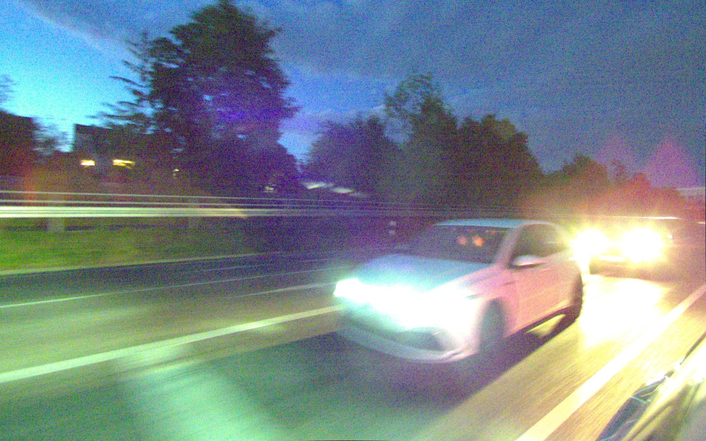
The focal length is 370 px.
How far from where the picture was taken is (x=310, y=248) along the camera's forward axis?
48.6 feet

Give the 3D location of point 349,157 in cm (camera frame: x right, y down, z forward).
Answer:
(5, -384, 2473)

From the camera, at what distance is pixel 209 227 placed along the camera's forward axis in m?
13.7

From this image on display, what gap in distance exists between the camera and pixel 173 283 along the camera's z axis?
793 cm

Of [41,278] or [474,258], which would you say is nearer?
[474,258]

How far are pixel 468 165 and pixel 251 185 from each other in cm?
1988

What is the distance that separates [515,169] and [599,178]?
1155 inches

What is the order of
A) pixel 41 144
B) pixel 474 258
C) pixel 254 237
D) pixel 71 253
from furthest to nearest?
1. pixel 41 144
2. pixel 254 237
3. pixel 71 253
4. pixel 474 258

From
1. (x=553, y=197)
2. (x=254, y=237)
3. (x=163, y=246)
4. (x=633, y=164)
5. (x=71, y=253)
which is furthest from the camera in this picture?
(x=633, y=164)

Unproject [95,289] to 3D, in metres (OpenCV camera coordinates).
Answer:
(-5.01, 1.40, 7.23)

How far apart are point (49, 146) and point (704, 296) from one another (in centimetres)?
3731

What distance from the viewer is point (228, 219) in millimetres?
17585

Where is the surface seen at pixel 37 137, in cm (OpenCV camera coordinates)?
(-2397, -582, 2816)

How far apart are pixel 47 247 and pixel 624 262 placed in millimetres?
15706

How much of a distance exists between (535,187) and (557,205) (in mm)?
4791

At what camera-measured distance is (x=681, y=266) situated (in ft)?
35.3

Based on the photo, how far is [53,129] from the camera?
2849 centimetres

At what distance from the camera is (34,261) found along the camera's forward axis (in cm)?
962

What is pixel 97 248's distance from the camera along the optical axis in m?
10.9

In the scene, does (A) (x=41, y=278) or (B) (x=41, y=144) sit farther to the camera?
(B) (x=41, y=144)

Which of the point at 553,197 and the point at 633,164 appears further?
the point at 633,164

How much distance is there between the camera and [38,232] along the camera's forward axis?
10.7 m

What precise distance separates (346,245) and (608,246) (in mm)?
9342
